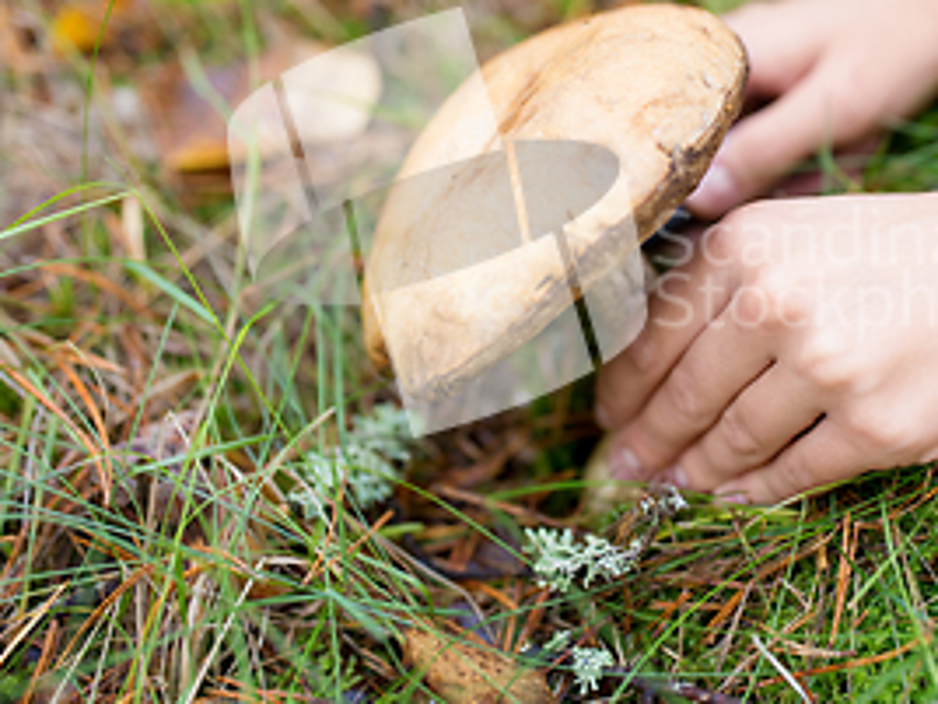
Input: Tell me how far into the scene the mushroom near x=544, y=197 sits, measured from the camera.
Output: Depth: 0.323 meters.
